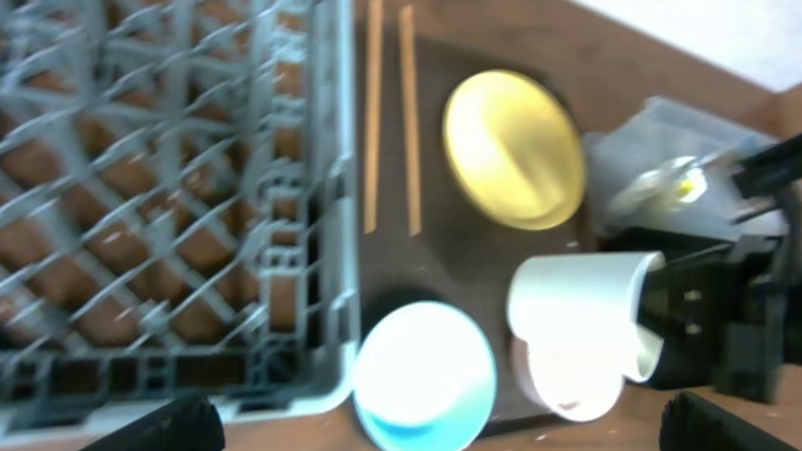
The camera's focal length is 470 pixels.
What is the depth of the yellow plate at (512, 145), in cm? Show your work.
Physical size ≈ 18.3 cm
Edge pixels: (476, 75), (551, 225)
Size in the image = √((551 - 476)² + (225 - 75)²) = 168 px
Depth = focal length · physical size / size in the image = 470 · 18.3 / 168 = 51.2 cm
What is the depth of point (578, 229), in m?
0.549
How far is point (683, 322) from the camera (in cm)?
27.9
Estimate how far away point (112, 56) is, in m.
0.340
